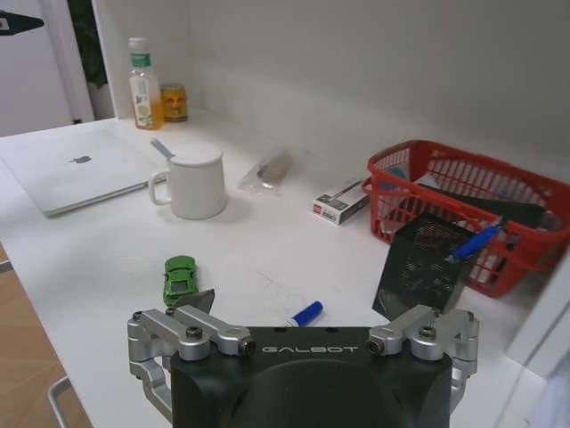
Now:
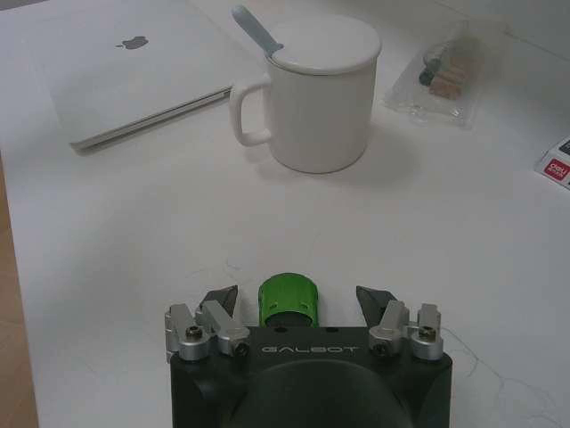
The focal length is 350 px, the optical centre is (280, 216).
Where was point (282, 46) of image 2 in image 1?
[175, 155]
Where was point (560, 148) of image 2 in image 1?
[317, 199]
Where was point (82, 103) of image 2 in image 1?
[48, 192]
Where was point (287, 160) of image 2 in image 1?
[181, 213]
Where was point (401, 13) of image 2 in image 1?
[252, 143]
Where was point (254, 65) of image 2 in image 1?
[161, 170]
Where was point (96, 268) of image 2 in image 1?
[69, 268]
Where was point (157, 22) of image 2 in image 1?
[95, 148]
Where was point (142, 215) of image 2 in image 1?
[96, 243]
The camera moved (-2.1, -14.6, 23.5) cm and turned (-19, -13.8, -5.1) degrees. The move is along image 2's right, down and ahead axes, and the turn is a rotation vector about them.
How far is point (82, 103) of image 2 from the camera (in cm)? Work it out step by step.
In image 1: (48, 192)
Lens distortion: small
Without the rotation = (48, 192) rotated by (19, 13.8, 5.1) degrees = (149, 61)
Disparity in x = 149 - 82 = 67 px
Pixels from centre = 149 - 280 = -131 px
Depth = (focal length · move right - pixels from centre · move ahead) / disparity = (350 · (-2.1) - (-131) · 23.5) / 67 = (-735 - (-3078.5)) / 67 = 2343.5 / 67 = 35.0 cm
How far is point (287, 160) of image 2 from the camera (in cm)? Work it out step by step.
In image 1: (181, 213)
Lens distortion: small
Without the rotation = (181, 213) rotated by (19, 13.8, 5.1) degrees = (271, 89)
Disparity in y = 89 - 160 = -71 px
Pixels from centre = 89 - 216 = -127 px
Depth = (focal length · move down - pixels from centre · move ahead) / disparity = (350 · (-14.6) - (-127) · 23.5) / (-71) = (-5110 - (-2984.5)) / (-71) = -2125.5 / (-71) = 29.9 cm
